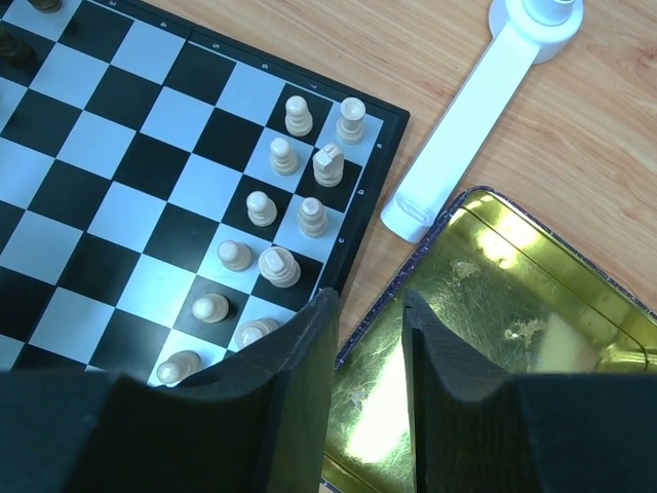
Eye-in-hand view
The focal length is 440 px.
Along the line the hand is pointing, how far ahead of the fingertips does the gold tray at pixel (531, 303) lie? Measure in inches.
Approx. 2.9 inches
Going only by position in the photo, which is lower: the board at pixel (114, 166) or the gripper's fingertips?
The gripper's fingertips
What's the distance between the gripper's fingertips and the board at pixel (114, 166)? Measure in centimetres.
Approx. 18.7 centimetres
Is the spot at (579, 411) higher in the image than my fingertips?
No
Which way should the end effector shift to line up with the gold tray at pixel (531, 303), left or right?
Right
